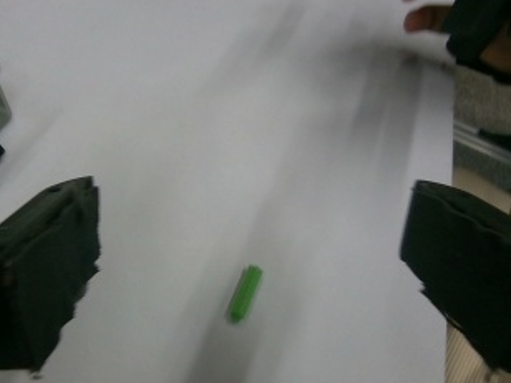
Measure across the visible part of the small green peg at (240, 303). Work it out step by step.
Physical size ≈ 2.7 cm
Opposite edges: (232, 324), (256, 265)
Apparent size = √((256 - 232)² + (324 - 265)²) = 64 px
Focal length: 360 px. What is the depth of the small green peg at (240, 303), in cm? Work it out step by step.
Distance = focal length × physical size / apparent size = 360 × 2.7 / 64 = 15.2 cm
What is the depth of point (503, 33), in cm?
23.9
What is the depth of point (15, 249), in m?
0.06
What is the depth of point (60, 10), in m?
0.24
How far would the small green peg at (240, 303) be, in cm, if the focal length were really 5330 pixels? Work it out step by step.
Distance = focal length × physical size / apparent size = 5330 × 2.7 / 64 = 224.9 cm
